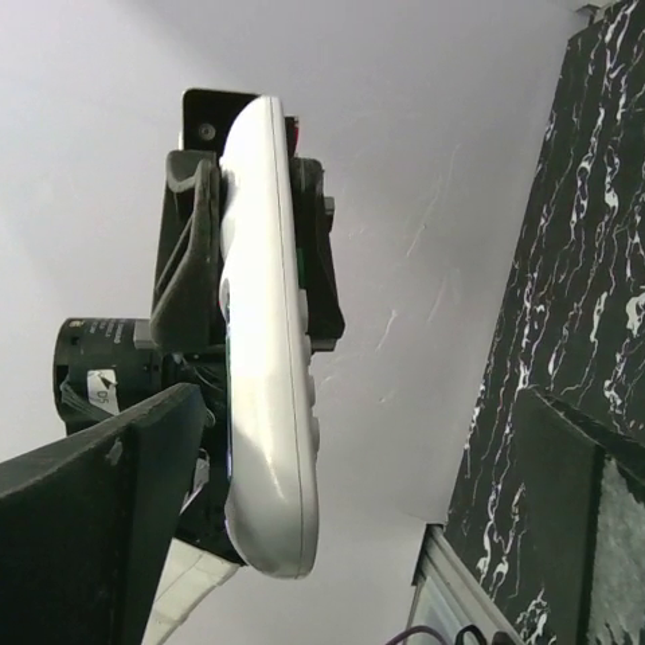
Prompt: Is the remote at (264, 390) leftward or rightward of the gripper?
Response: left

